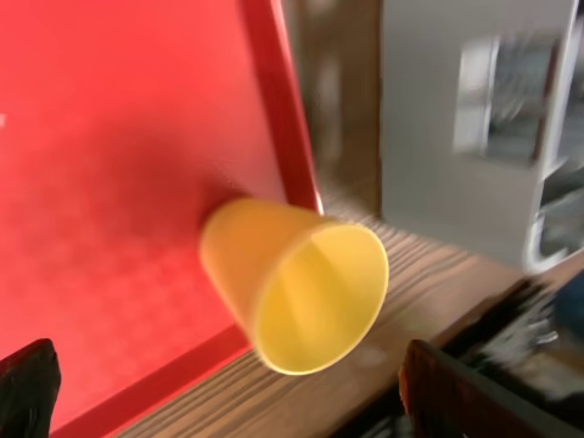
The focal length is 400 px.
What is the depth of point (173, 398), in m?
0.243
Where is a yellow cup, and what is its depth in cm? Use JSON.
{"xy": [286, 247], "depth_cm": 15.7}
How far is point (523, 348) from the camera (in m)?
0.418
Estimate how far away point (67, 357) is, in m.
0.219
